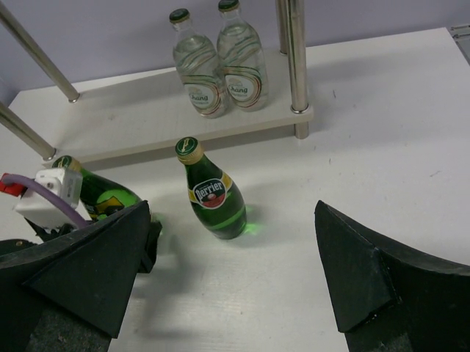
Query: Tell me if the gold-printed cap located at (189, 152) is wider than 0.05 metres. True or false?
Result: false
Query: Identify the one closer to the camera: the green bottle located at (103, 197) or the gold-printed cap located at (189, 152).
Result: gold-printed cap
